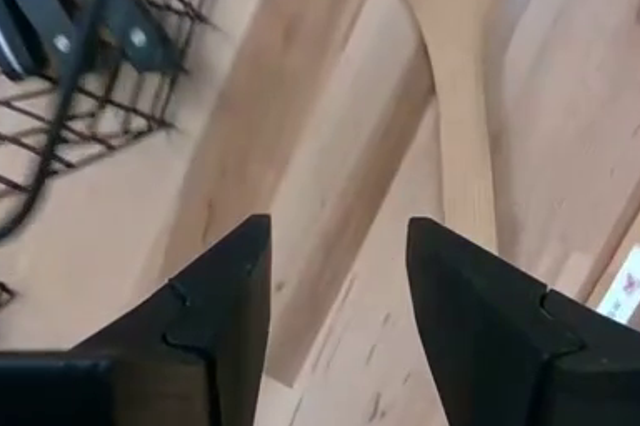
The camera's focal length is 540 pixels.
Question: Which side would I find the pale wooden spork located at column 455, row 52 on relative to my fingers, left or right? Return JSON.
Answer: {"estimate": "right"}

Question: in gripper frame, up/down to the pale wooden spork located at column 455, row 52 (inches)? Return JSON. Use signs: + is up.
Answer: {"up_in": 0.7}

Question: Suppose you drive the end effector forward by 2.3 inches. Would you still come up short of the pale wooden spork located at column 455, row 52? Return JSON.
Answer: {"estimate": true}

